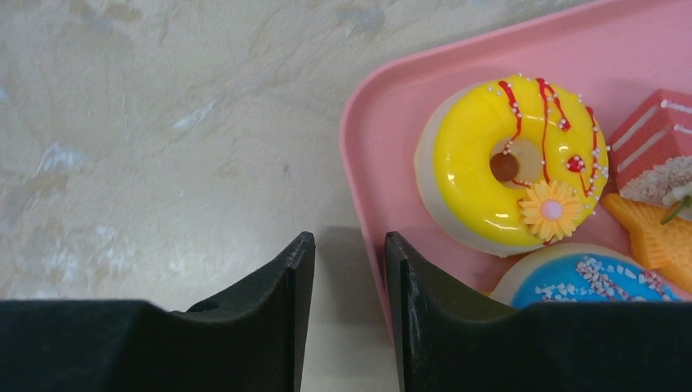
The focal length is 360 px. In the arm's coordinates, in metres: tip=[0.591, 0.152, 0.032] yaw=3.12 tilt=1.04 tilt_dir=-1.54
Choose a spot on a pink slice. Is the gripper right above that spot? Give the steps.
Pink slice: pixel (653, 135)
Spot straight below the gripper: (350, 238)
Error right in the image ≈ 0.109 m
Error up in the image ≈ 0.034 m
Image right, in the arm's axes = (cos(yaw), sin(yaw)) = (cos(3.12), sin(3.12)) = (-1.000, 0.022)
Image up, in the arm's axes = (-sin(yaw), cos(yaw)) = (-0.022, -1.000)
Move = error right × image right + error up × image up = 0.109 × (-1.000, 0.022) + 0.034 × (-0.022, -1.000) = (-0.110, -0.032) m
Target = tip + move = (0.591, 0.152) + (-0.110, -0.032) = (0.481, 0.120) m
Distance to move = √((-0.110)² + (-0.032)²) = 0.115 m
Lined up (within 0.02 m)? 0.115 ≥ 0.02, so no
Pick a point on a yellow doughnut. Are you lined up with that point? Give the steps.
Yellow doughnut: pixel (510, 163)
Spot straight below the gripper: (350, 238)
Error right in the image ≈ 0.063 m
Error up in the image ≈ 0.027 m
Image right, in the arm's axes = (cos(yaw), sin(yaw)) = (cos(3.12), sin(3.12)) = (-1.000, 0.022)
Image up, in the arm's axes = (-sin(yaw), cos(yaw)) = (-0.022, -1.000)
Move = error right × image right + error up × image up = 0.063 × (-1.000, 0.022) + 0.027 × (-0.022, -1.000) = (-0.064, -0.026) m
Target = tip + move = (0.591, 0.152) + (-0.064, -0.026) = (0.527, 0.126) m
Distance to move = √((-0.064)² + (-0.026)²) = 0.069 m
Lined up (within 0.02 m)? 0.069 ≥ 0.02, so no
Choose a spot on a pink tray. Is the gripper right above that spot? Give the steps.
Pink tray: pixel (391, 98)
Spot straight below the gripper: (350, 238)
Error right in the image ≈ 0.020 m
Error up in the image ≈ 0.062 m
Image right, in the arm's axes = (cos(yaw), sin(yaw)) = (cos(3.12), sin(3.12)) = (-1.000, 0.022)
Image up, in the arm's axes = (-sin(yaw), cos(yaw)) = (-0.022, -1.000)
Move = error right × image right + error up × image up = 0.020 × (-1.000, 0.022) + 0.062 × (-0.022, -1.000) = (-0.021, -0.062) m
Target = tip + move = (0.591, 0.152) + (-0.021, -0.062) = (0.570, 0.090) m
Distance to move = √((-0.021)² + (-0.062)²) = 0.065 m
Lined up (within 0.02 m)? 0.065 ≥ 0.02, so no
